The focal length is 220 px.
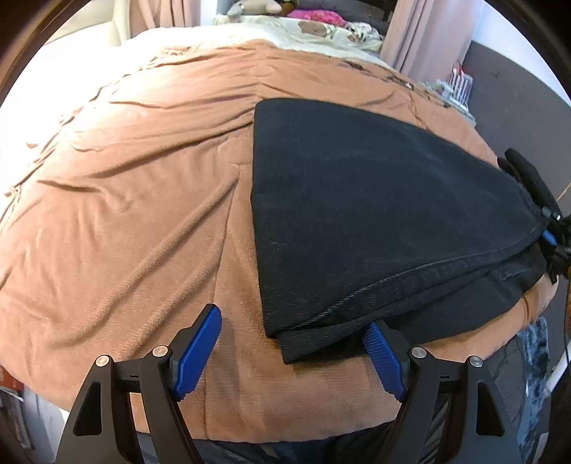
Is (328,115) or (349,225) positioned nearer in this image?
(349,225)

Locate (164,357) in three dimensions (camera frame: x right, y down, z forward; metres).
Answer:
(-0.046, 0.042, 0.065)

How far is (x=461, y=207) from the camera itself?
17.6cm

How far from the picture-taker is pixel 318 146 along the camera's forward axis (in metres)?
0.188

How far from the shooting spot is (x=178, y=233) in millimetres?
142

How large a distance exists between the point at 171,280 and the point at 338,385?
120 mm

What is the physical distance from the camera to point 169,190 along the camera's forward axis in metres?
0.166

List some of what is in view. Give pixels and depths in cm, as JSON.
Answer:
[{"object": "folded black pants", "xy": [375, 214], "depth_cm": 15.1}]

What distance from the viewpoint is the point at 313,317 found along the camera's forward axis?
0.340ft

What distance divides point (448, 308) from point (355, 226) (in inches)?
3.59

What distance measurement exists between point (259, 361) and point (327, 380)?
40 mm

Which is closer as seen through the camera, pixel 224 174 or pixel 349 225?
pixel 349 225

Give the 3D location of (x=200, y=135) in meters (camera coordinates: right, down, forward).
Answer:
(-0.100, -0.127, 0.213)

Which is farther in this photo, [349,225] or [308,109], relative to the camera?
[308,109]

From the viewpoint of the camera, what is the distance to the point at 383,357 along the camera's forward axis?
77mm

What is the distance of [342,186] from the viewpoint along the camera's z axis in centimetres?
16.4

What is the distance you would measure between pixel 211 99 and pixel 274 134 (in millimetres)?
180

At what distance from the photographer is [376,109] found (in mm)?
350
